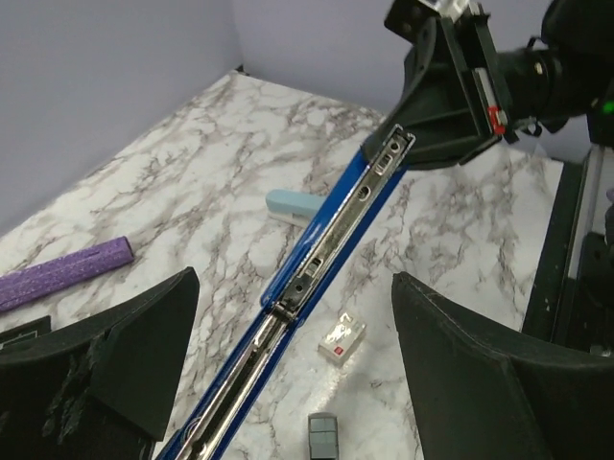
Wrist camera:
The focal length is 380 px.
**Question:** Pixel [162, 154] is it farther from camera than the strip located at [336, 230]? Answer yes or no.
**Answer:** Yes

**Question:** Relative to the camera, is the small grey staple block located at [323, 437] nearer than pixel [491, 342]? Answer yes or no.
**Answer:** No

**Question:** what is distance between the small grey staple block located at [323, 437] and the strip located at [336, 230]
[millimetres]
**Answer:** Roughly 248 millimetres

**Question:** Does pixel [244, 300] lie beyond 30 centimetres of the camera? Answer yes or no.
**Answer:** Yes

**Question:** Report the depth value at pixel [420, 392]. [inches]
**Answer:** Roughly 4.4 inches

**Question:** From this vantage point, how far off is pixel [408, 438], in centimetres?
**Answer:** Roughly 37.2 centimetres

